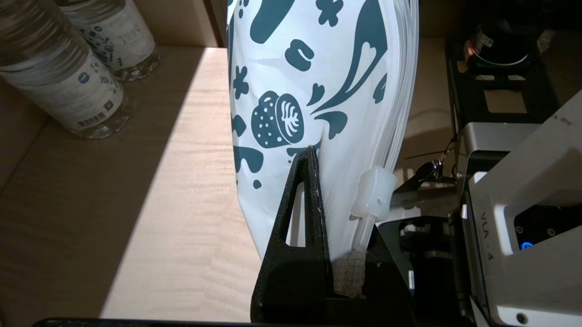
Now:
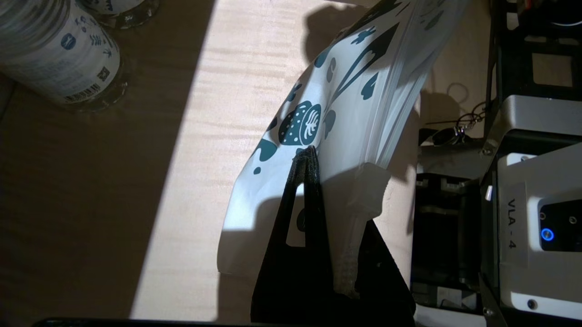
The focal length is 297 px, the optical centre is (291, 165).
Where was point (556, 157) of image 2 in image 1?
[505, 163]
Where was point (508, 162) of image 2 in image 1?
[475, 180]
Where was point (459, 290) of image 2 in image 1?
out of view
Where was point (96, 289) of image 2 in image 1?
[81, 277]
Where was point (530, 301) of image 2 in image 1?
[519, 315]
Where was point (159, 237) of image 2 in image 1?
[139, 232]
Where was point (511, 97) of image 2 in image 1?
[470, 124]
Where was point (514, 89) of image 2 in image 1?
[472, 118]
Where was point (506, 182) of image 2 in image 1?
[476, 198]
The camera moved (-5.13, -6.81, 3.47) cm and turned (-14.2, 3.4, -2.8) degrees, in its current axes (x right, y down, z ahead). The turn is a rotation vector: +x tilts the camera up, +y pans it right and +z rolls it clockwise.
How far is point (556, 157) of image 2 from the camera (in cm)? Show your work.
In image 1: (505, 163)
Lens distortion: small
With the camera's turn undone = (505, 163) rotated by (14.2, -3.4, 2.8) degrees = (486, 99)
Shift in x = 486 - 556 = -70 px
Pixels from centre = 486 - 291 = 195 px
Depth = (focal length × move right - pixels from centre × move ahead) / shift = (297 × (-5.13) - 195 × 3.47) / (-70) = (-1523.61 - 676.65) / (-70) = -2200.26 / (-70) = 31.4 cm
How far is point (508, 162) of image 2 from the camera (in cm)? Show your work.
In image 1: (475, 180)
Lens distortion: small
With the camera's turn undone = (475, 180) rotated by (14.2, -3.4, 2.8) degrees = (455, 115)
Shift in x = 455 - 508 = -53 px
Pixels from centre = 455 - 291 = 164 px
Depth = (focal length × move right - pixels from centre × move ahead) / shift = (297 × (-5.13) - 164 × 3.47) / (-53) = (-1523.61 - 569.08) / (-53) = -2092.69 / (-53) = 39.5 cm
